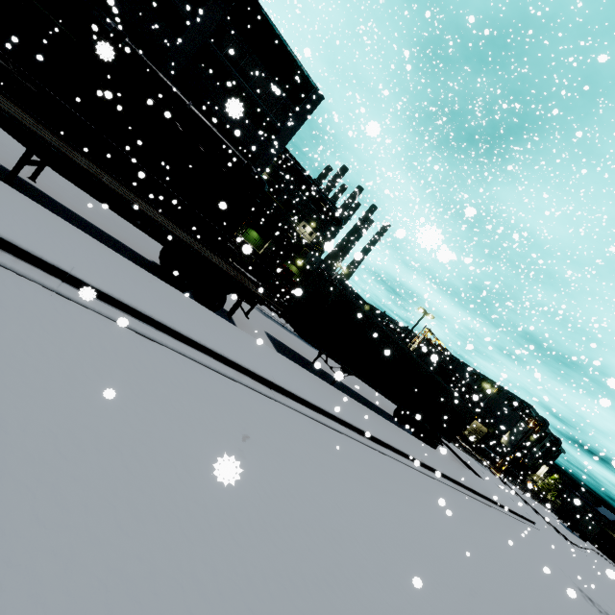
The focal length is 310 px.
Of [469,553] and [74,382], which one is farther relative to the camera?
[469,553]

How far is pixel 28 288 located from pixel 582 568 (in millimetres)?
37242

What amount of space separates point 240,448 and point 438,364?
6752cm

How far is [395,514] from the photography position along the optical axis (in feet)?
23.4

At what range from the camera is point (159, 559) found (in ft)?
8.79

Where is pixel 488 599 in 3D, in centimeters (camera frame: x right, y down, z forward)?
(401, 645, 680)

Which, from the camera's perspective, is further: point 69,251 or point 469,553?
point 469,553

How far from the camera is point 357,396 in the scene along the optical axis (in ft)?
61.2

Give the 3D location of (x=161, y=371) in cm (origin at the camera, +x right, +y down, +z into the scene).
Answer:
(-248, 109, 523)

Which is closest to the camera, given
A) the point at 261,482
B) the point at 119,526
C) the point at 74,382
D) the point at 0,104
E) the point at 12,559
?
the point at 12,559

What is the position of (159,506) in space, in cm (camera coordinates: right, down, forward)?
(-149, 201, 310)

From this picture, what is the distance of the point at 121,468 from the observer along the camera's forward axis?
10.4 ft

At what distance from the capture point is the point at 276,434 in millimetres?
6242

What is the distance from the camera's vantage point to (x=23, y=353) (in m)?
3.51

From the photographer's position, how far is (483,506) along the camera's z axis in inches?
626

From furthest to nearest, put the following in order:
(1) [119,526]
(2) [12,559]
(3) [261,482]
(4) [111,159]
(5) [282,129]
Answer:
(5) [282,129]
(4) [111,159]
(3) [261,482]
(1) [119,526]
(2) [12,559]

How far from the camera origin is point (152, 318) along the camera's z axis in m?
6.15

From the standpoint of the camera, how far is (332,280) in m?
13.9

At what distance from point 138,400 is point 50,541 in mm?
2048

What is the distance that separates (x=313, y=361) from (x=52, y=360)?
13937 millimetres

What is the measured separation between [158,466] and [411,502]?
25.6 ft

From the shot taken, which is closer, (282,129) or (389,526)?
(389,526)

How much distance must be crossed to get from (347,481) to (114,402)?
5.14 meters
